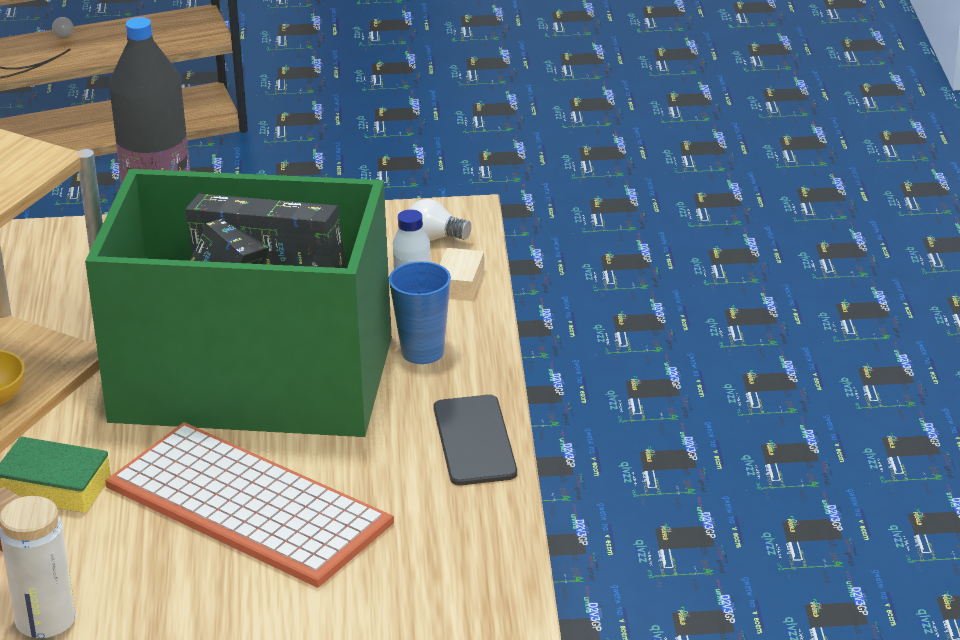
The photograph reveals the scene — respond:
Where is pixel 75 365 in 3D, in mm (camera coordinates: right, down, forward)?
(-476, 54, 2795)

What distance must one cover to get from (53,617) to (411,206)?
0.836 meters

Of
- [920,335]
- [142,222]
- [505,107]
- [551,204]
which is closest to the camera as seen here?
[142,222]

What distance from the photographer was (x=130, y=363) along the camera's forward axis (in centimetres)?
267.3

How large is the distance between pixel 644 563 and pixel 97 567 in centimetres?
113.5

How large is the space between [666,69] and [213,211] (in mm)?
2180

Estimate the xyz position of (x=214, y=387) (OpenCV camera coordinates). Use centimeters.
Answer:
(-29.9, 7.6, 267.8)

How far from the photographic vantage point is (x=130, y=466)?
2.627 metres

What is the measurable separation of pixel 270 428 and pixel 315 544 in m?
0.232

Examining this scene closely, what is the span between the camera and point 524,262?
4118mm

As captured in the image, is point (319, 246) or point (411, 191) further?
point (411, 191)

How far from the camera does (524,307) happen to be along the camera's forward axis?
13.128ft

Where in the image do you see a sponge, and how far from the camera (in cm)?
(55, 472), 259.0 cm

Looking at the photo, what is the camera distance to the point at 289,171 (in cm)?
439.3

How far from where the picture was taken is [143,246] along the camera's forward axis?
110.49 inches

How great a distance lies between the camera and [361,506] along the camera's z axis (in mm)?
2560

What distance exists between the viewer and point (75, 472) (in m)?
2.590

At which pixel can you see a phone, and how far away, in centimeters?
[474, 440], 266.8 centimeters

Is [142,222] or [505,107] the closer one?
[142,222]
